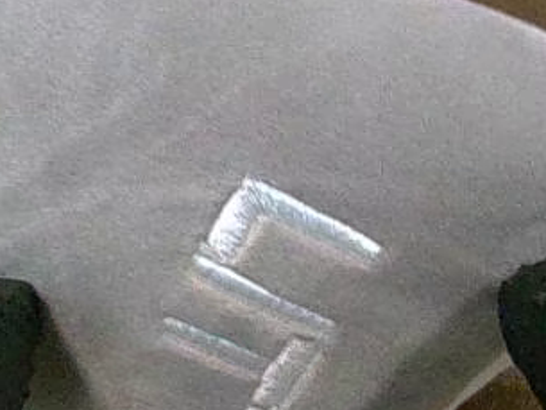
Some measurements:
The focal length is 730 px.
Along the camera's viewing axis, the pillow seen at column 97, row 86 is 10 cm out.
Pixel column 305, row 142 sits 10 cm from the camera.
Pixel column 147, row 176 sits 10 cm from the camera.
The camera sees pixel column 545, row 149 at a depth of 10 cm.
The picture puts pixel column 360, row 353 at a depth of 11 cm.
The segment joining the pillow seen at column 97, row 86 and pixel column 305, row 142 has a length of 3 cm.
